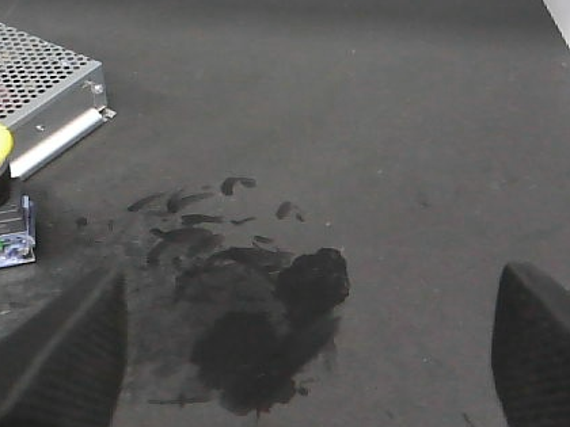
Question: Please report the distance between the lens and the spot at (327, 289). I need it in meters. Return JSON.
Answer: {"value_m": 0.366}

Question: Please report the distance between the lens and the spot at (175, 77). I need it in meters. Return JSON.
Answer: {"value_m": 0.502}

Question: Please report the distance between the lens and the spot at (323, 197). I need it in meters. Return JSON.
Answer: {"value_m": 0.416}

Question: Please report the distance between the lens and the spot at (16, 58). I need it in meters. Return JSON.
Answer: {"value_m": 0.442}

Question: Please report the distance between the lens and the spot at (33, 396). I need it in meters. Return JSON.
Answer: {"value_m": 0.086}

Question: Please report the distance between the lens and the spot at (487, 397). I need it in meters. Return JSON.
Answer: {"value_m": 0.325}

